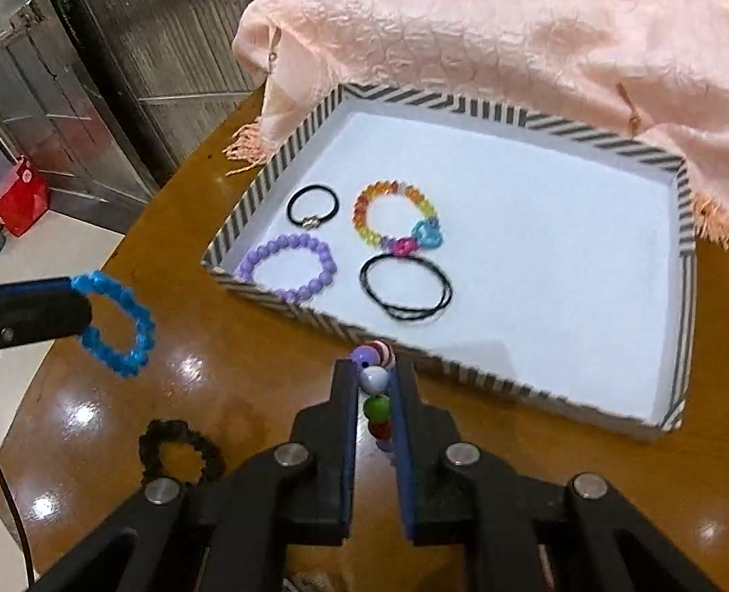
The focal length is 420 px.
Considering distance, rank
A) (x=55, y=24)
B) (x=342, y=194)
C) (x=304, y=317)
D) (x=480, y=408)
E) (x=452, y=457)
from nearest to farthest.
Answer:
(x=452, y=457) → (x=480, y=408) → (x=304, y=317) → (x=342, y=194) → (x=55, y=24)

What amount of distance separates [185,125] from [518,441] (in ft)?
4.123

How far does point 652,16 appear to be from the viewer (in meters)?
0.268

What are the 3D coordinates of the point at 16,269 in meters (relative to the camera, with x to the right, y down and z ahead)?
(-1.956, -0.103, 1.735)

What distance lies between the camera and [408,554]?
0.201 metres

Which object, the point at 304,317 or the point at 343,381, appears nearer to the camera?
the point at 343,381

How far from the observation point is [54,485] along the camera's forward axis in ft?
0.819

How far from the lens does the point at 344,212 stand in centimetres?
33.1

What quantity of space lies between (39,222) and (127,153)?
4.342 feet

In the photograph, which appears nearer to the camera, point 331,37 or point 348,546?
point 348,546

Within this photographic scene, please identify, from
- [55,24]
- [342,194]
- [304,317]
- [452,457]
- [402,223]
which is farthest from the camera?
[55,24]

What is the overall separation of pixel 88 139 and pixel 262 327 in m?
1.527

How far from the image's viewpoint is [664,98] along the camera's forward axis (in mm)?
264

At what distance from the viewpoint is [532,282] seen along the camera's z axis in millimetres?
270

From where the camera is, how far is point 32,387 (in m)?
0.304

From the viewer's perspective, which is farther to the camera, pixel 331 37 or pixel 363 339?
pixel 331 37

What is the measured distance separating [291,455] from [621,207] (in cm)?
31.7

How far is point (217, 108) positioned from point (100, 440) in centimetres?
98.1

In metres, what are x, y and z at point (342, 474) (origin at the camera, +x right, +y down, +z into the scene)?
(-0.005, 0.037, 0.080)

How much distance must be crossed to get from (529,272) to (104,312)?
36.1cm

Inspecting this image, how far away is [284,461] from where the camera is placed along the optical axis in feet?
0.259

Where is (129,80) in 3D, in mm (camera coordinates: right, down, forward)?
(-732, -651, 1010)

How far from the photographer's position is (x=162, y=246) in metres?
0.361
